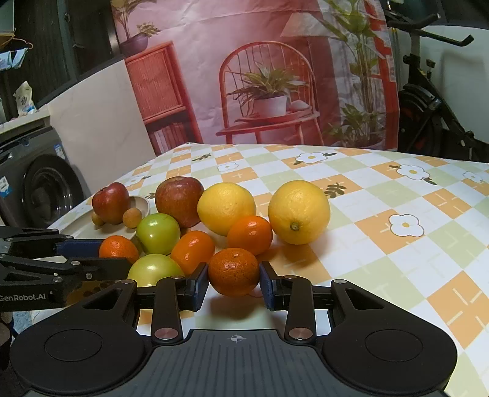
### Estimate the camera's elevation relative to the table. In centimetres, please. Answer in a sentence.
The lens's height over the table is 14.4 centimetres.

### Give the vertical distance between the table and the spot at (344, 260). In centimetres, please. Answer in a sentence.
Measured up from the table, the spot at (344, 260) is at 0.0 centimetres.

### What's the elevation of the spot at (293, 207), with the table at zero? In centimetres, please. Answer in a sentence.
Measured up from the table, the spot at (293, 207) is at 4.6 centimetres.

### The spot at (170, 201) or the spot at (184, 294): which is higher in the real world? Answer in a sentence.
Of the spot at (170, 201) and the spot at (184, 294), the spot at (184, 294) is higher.

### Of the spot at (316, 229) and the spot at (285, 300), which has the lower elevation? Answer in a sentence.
The one that's lower is the spot at (316, 229).

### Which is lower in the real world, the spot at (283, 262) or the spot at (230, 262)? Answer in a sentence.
The one that's lower is the spot at (283, 262).

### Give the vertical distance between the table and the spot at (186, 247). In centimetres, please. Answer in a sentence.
Measured up from the table, the spot at (186, 247) is at 2.9 centimetres.

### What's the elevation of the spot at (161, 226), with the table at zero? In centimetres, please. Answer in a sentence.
The spot at (161, 226) is 3.5 centimetres above the table.

